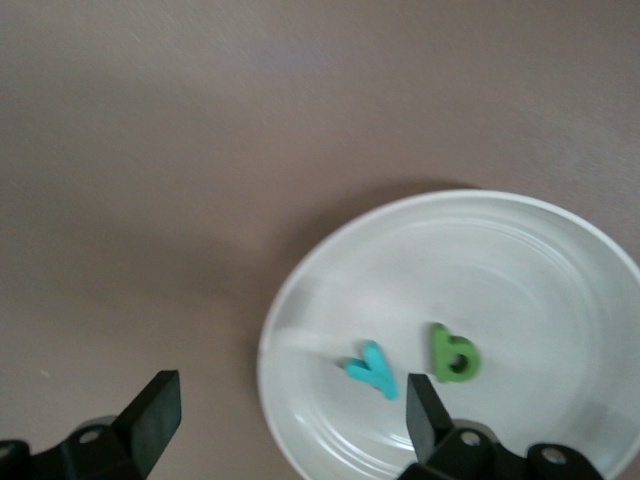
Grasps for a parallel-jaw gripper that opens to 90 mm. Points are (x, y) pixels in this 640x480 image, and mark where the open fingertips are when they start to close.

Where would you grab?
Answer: [[397, 356], [507, 364]]

